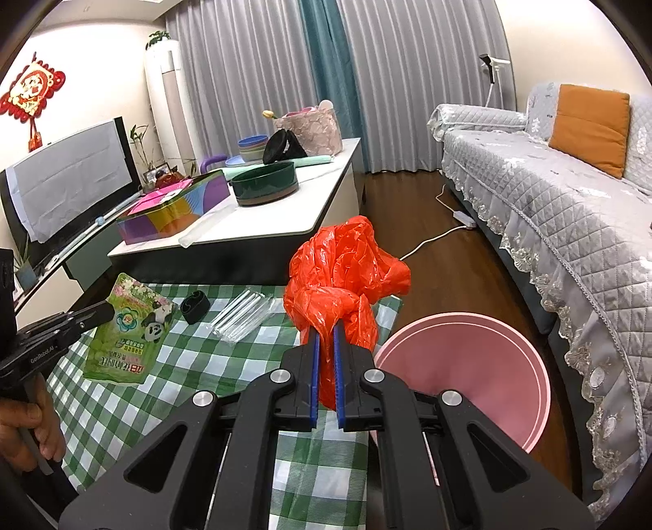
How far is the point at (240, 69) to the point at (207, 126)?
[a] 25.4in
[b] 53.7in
a
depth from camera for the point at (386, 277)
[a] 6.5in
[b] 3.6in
a
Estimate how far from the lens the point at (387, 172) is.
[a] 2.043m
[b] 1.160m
a
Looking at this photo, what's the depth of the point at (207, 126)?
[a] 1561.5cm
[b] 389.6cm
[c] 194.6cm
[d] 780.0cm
c
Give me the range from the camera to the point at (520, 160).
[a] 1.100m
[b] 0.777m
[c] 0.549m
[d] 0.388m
c
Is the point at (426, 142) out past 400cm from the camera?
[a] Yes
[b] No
b
